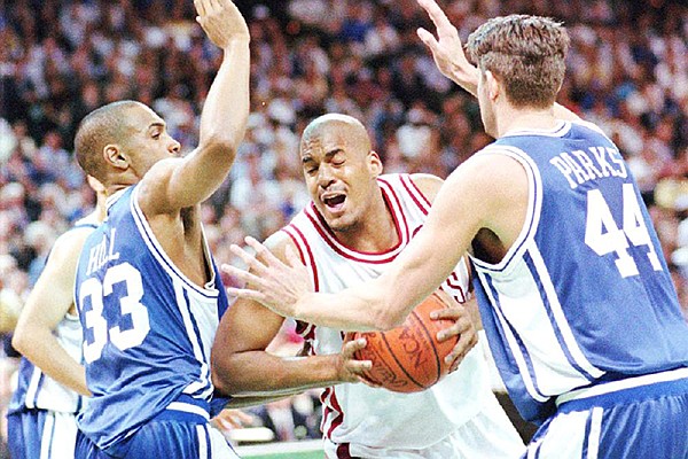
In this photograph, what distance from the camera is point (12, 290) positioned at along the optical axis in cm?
1847

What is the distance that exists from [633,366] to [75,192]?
17416 millimetres

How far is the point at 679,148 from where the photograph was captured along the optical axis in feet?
97.2

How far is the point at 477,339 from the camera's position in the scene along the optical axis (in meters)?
8.68

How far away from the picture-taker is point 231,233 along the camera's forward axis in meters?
23.1

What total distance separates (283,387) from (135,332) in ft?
2.23

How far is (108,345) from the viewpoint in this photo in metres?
9.04

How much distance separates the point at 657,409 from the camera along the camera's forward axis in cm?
723

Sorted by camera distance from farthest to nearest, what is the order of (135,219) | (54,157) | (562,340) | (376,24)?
(376,24)
(54,157)
(135,219)
(562,340)

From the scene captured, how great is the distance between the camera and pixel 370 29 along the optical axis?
3300 centimetres

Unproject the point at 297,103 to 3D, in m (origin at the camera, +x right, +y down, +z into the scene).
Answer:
(-0.59, -1.60, 29.75)

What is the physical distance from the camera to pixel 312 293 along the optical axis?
7.94m

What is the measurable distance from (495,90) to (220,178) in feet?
3.87

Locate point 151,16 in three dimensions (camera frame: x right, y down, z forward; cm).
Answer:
(-258, -286, 3131)

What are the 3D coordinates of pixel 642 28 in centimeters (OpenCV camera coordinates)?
(444, -299, 3459)

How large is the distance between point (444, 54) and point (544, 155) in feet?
8.43

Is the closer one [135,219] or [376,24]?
[135,219]

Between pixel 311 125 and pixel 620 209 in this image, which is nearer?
pixel 620 209

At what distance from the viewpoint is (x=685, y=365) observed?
7.50 m

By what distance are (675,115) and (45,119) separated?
851cm

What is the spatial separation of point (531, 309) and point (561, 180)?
1.38 ft

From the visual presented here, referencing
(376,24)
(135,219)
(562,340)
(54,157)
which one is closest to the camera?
(562,340)

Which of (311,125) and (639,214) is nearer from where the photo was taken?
(639,214)
